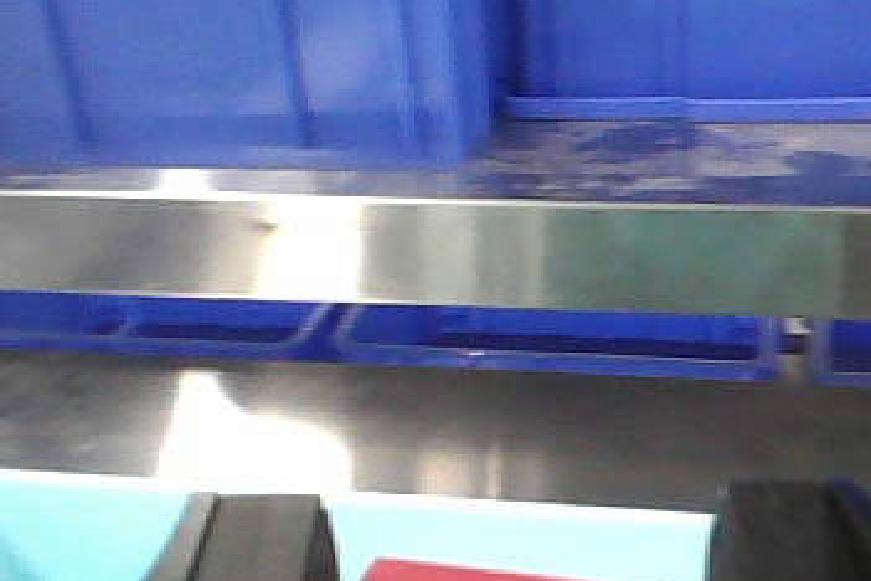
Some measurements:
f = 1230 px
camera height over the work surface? ~345 millimeters
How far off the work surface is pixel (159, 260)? ~70 millimeters
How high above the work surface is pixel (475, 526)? ~97 millimeters
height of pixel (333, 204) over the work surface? ~104 millimeters
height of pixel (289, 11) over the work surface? ~182 millimeters
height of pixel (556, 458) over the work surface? ~0 millimeters
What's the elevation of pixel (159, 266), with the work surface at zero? ~67 millimeters
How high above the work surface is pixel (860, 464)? ~0 millimeters
